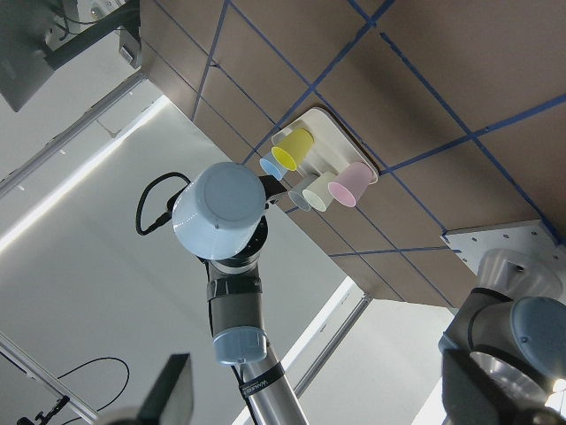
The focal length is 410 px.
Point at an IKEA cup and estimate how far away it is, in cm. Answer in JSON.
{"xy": [350, 183], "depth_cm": 89.4}
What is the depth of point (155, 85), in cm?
145.4
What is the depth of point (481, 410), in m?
0.117
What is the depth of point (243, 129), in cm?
123.0
